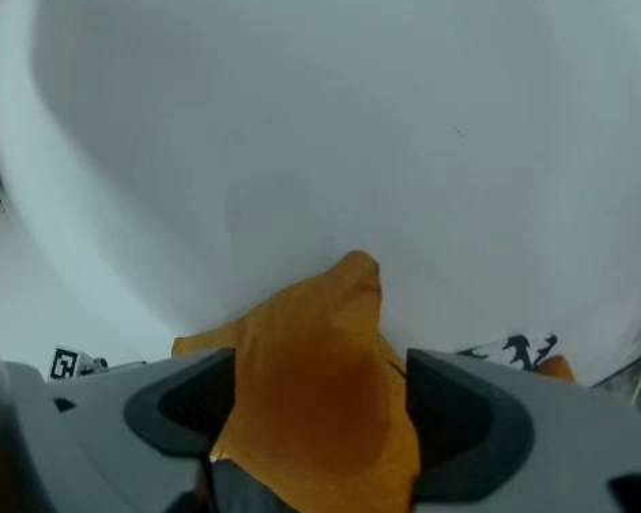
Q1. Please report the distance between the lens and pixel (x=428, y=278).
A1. about 14.2 centimeters

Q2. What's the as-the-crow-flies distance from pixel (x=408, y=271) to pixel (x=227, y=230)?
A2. about 14.5 centimeters

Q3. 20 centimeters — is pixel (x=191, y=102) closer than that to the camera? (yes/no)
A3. yes

